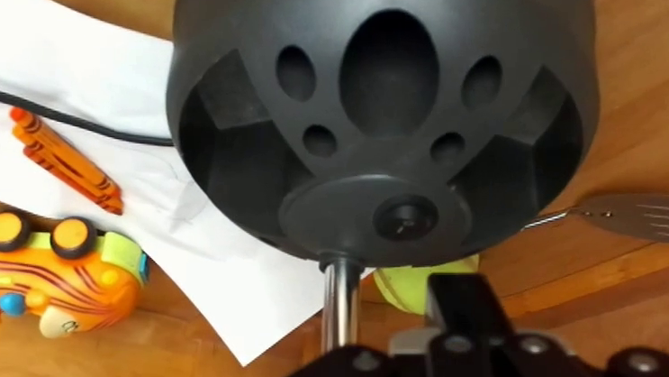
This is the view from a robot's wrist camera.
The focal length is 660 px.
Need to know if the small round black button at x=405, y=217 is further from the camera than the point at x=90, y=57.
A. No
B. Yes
A. No
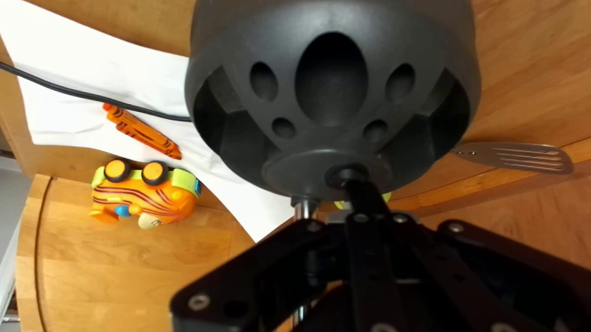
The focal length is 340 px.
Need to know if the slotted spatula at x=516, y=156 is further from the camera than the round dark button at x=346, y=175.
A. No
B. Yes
B. Yes
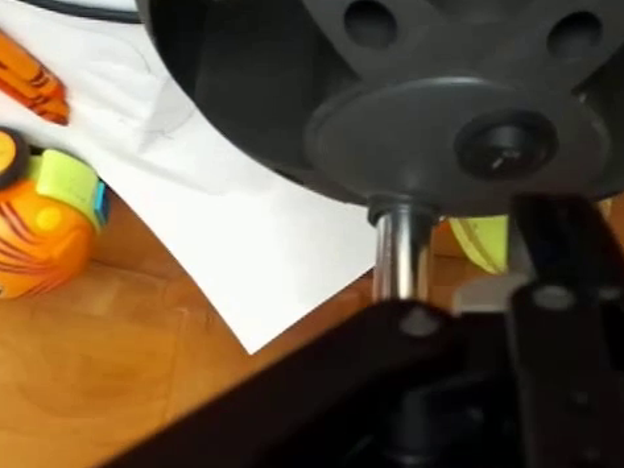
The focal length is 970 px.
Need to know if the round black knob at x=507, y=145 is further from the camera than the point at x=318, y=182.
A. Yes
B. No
B. No
